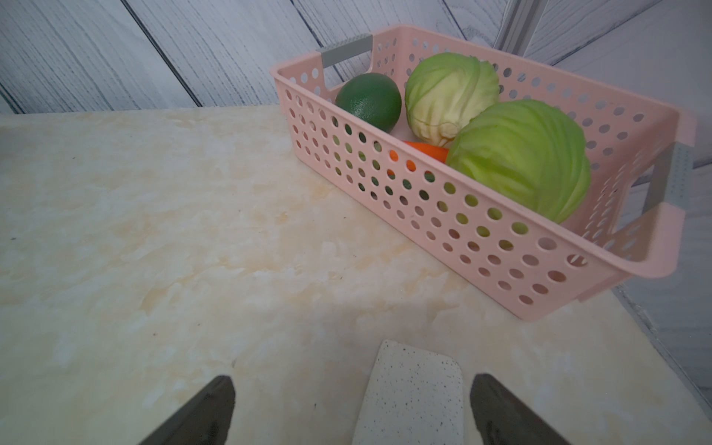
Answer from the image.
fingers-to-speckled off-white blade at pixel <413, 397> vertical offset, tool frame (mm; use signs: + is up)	-59
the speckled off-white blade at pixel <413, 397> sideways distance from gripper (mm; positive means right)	35
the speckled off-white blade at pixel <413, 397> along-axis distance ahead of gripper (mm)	27
